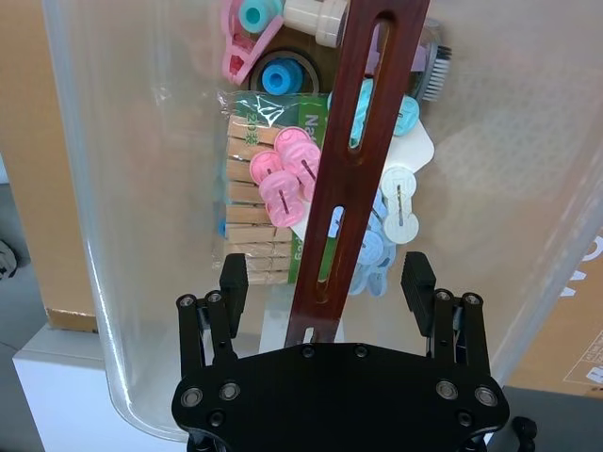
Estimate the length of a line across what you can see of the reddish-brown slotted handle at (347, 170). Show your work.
Actual span ≈ 1.7 cm
Opposite edges: (319, 163), (379, 178)
Apparent span = √((379 - 319)² + (178 - 163)²) = 62 px
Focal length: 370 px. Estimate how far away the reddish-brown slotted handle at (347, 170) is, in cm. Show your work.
Depth = focal length · actual span / apparent span = 370 · 1.7 / 62 = 10.1 cm
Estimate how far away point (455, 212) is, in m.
0.29
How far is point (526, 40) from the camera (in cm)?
23.3
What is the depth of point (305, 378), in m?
0.11
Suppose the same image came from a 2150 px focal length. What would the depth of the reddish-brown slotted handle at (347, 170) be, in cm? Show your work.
Depth = focal length · actual span / apparent span = 2150 · 1.7 / 62 = 59.0 cm
